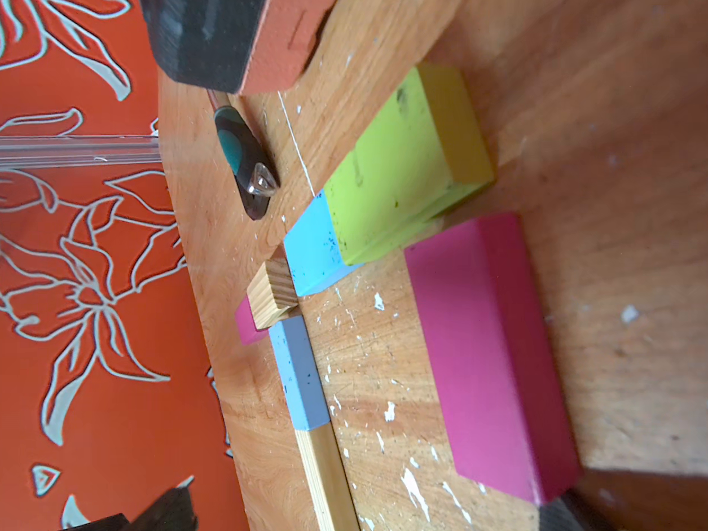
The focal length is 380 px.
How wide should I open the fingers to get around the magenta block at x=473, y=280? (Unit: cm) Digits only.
3.0

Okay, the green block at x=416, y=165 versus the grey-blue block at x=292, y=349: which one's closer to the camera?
green block

